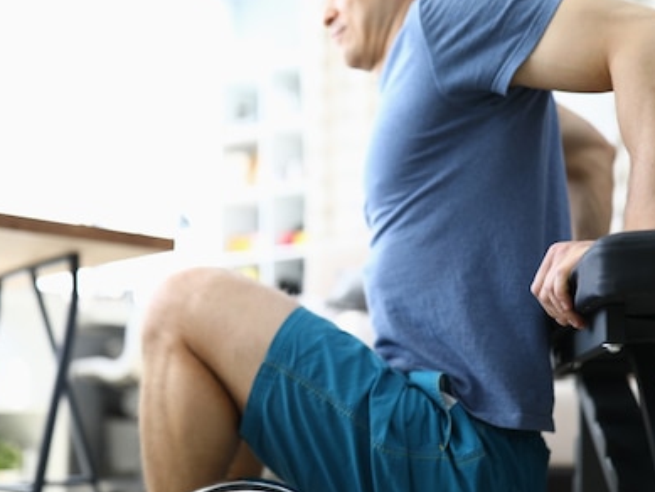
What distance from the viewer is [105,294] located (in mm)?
4181

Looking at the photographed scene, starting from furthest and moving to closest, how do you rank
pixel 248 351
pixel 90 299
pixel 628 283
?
pixel 90 299 → pixel 248 351 → pixel 628 283

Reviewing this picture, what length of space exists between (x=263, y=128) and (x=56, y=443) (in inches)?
86.0

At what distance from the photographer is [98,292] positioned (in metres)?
4.25

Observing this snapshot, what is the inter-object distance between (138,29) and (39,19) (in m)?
0.84

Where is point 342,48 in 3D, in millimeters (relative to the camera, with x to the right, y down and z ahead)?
(23, -304, 1470)

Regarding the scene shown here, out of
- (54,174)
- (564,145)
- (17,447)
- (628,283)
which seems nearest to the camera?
(628,283)

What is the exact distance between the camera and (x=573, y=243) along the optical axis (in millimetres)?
939

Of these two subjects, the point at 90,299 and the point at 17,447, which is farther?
the point at 90,299

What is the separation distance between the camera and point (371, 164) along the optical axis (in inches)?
49.0

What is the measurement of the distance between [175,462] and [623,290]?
22.1 inches

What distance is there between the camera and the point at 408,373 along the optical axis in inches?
45.4

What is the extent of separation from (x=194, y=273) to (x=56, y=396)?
73cm

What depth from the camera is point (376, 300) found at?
1.22 m

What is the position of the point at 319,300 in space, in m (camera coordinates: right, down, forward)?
(-0.03, 0.16, 2.84)

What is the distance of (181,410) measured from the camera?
1.10m

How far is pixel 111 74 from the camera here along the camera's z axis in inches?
201

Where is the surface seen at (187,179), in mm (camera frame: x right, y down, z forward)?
(-818, -389, 5518)

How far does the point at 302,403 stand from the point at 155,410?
0.18 meters

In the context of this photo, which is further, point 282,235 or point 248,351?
point 282,235

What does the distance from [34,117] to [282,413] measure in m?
3.80

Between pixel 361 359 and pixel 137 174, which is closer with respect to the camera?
pixel 361 359

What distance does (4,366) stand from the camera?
3.19m
